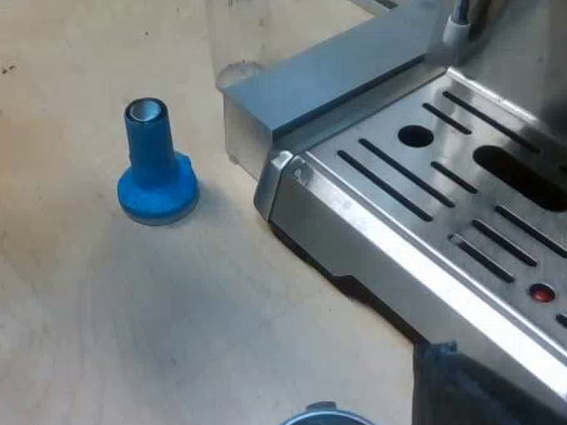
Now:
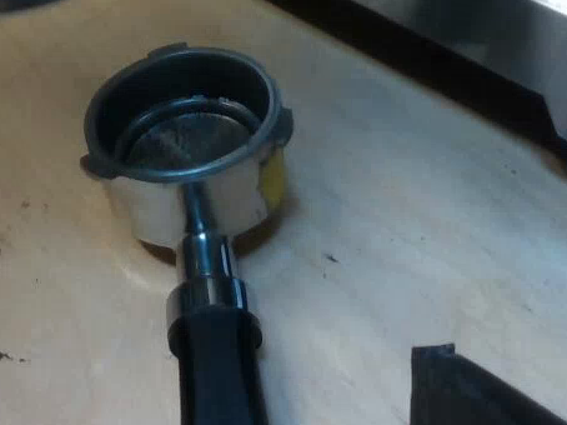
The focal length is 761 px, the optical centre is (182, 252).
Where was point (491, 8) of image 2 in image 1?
out of view
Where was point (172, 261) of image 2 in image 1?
out of view
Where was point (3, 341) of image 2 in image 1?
out of view
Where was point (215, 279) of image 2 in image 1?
out of view
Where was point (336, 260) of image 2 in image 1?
out of view
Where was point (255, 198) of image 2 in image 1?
out of view
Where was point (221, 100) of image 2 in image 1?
out of view
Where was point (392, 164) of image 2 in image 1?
out of view
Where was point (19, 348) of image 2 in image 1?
out of view
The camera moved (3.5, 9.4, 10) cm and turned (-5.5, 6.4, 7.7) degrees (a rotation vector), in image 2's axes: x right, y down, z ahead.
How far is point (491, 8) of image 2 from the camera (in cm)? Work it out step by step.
Match in image 1: out of view, so can't triangulate
Depth by eye ≈ 24.0 cm
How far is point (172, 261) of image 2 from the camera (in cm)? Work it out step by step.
Match in image 1: out of view, so can't triangulate
Depth by eye ≈ 24.6 cm
